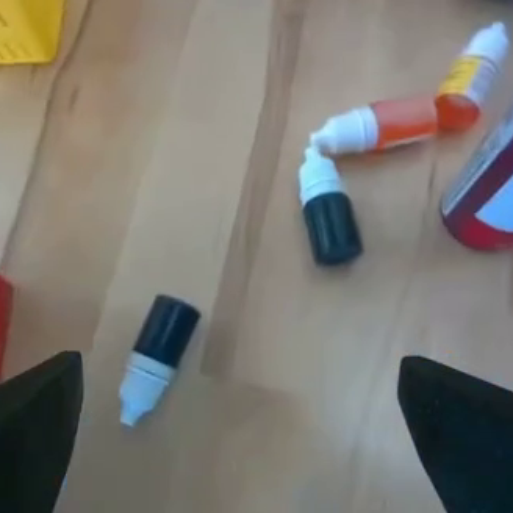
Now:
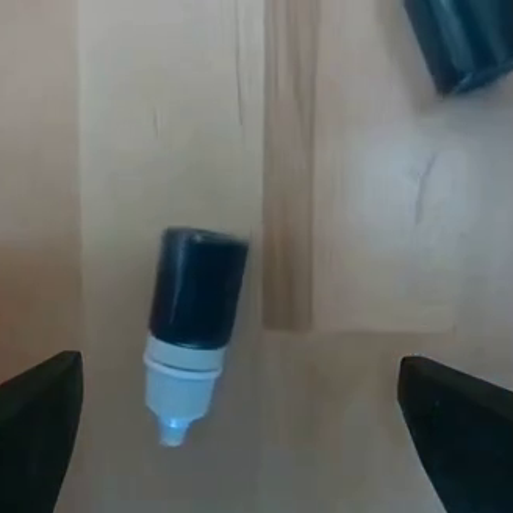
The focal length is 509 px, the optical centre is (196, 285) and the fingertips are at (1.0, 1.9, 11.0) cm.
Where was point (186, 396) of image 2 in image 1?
[146, 390]
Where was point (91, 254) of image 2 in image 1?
[110, 306]
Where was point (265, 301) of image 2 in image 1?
[204, 357]
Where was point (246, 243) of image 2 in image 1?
[200, 313]
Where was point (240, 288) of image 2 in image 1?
[191, 337]
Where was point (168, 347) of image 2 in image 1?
[143, 358]
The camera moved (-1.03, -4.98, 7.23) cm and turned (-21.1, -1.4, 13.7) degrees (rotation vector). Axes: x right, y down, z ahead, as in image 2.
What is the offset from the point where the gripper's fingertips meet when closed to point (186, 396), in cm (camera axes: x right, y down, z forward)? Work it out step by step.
In image 1: (146, 390)
Lens distortion: small
With the camera's turn undone = (146, 390) rotated by (21.1, 1.4, -13.7) degrees = (163, 209)
Parallax in y = 209 - 396 = -187 px
Pixels from centre = 209 - 285 = -76 px
Depth = (focal length * move down - pixels from centre * move ahead) / parallax = (509 * (-4.98) - (-76) * 7.23) / (-187) = (-2534.82 - (-549.48)) / (-187) = -1985.34 / (-187) = 10.6 cm
Right of the camera = (x - centre x) * depth / focal length = (186 - 196) * 10.6 / 509 = -0.2 cm
Down from the camera = (y - centre y) * depth / focal length = (396 - 285) * 10.6 / 509 = 2.3 cm
From the fingertips = (right, down, depth) - fingertips = (-0.2, 2.3, 10.6) - (1.0, 1.9, 11.0) = (-1.2, 0.4, -0.4) cm
Between the fingers? yes
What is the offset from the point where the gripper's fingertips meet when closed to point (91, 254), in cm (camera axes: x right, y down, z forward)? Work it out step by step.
In image 1: (110, 306)
Lens distortion: small
With the camera's turn undone = (110, 306) rotated by (21.1, 1.4, -13.7) degrees = (104, 134)
Parallax in y = 134 - 254 = -120 px
Pixels from centre = 134 - 285 = -151 px
Depth = (focal length * move down - pixels from centre * move ahead) / parallax = (509 * (-4.98) - (-151) * 7.23) / (-120) = (-2534.82 - (-1091.73)) / (-120) = -1443.09 / (-120) = 12.0 cm
Right of the camera = (x - centre x) * depth / focal length = (91 - 196) * 12.0 / 509 = -2.5 cm
Down from the camera = (y - centre y) * depth / focal length = (254 - 285) * 12.0 / 509 = -0.7 cm
From the fingertips = (right, down, depth) - fingertips = (-2.5, -0.7, 12.0) - (1.0, 1.9, 11.0) = (-3.5, -2.6, 1.0) cm
Between the fingers? no
